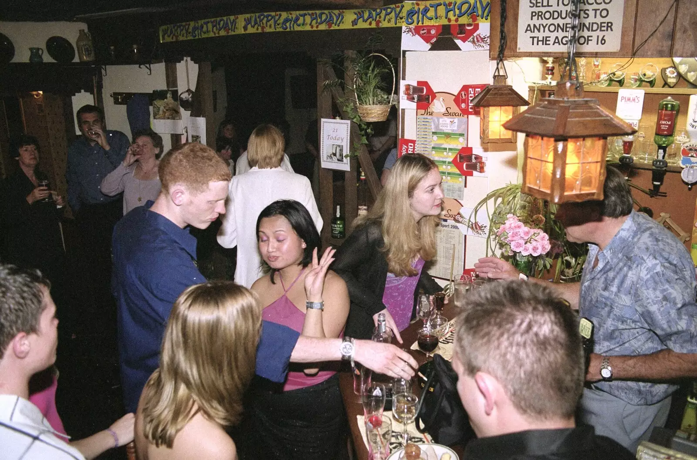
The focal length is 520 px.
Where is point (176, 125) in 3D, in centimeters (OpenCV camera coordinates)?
(-215, -131, 657)

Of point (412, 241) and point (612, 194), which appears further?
point (412, 241)

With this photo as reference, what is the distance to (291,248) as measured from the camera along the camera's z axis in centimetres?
283

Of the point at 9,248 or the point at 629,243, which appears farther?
the point at 9,248

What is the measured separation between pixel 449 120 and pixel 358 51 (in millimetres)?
1126

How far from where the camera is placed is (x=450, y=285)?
363cm

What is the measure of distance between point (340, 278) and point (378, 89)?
7.36ft

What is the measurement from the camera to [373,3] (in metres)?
4.15

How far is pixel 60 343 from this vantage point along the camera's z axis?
16.7ft

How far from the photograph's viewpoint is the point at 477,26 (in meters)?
3.90

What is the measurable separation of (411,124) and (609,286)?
7.96 ft

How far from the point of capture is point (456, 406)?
196cm

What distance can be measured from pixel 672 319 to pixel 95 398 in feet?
13.6

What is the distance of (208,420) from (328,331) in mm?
1028

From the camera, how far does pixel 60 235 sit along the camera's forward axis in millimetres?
5367

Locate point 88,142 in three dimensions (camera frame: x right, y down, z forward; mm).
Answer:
(-2843, -960, 5738)

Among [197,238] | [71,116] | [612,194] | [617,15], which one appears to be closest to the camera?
[612,194]

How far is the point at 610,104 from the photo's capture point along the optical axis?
13.1 ft

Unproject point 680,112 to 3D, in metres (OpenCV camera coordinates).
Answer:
(2.32, -0.82, 3.67)

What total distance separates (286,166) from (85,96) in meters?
4.14

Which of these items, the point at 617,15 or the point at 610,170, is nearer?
the point at 610,170

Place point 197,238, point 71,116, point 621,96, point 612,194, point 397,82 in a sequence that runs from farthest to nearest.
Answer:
point 71,116 > point 197,238 > point 397,82 > point 621,96 > point 612,194

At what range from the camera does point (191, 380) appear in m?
1.76
